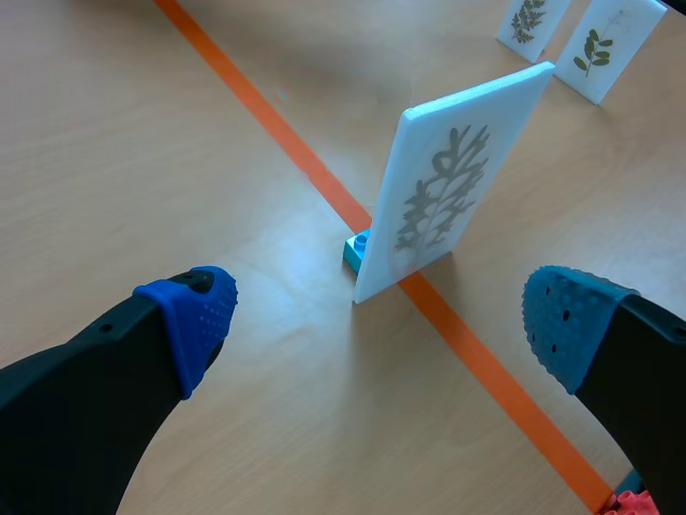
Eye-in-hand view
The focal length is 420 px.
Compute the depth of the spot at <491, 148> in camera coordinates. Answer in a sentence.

The spot at <491, 148> sits about 22.1 centimeters away.

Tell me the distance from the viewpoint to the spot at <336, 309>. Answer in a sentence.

The spot at <336, 309> sits about 27.6 centimeters away.

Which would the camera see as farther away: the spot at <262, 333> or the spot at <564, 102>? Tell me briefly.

Probably the spot at <564, 102>.

